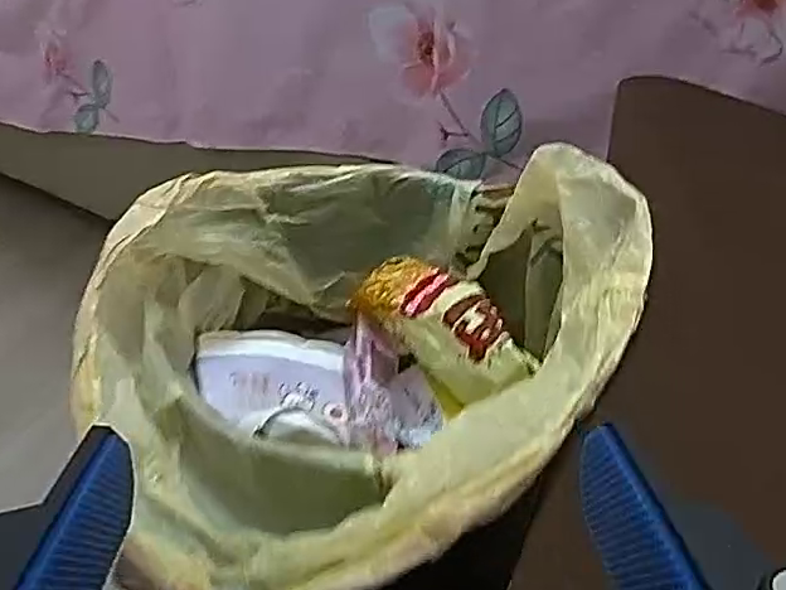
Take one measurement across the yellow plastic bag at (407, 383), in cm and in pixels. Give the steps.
True span ~ 20.3 cm
Edge pixels: (74, 411), (615, 366)
Span in the image = sqrt((615 - 74)**2 + (411 - 366)**2) = 543 px
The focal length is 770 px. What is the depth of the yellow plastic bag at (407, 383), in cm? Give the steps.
Depth = focal length * true span / span in the image = 770 * 20.3 / 543 = 28.8 cm
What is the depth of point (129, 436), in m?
0.279
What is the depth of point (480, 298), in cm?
38.0
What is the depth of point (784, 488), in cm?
24.2
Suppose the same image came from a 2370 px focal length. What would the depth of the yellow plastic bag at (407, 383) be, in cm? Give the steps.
Depth = focal length * true span / span in the image = 2370 * 20.3 / 543 = 88.6 cm
